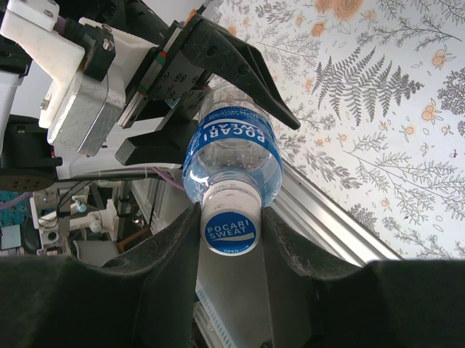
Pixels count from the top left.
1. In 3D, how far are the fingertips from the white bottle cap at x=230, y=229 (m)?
0.017
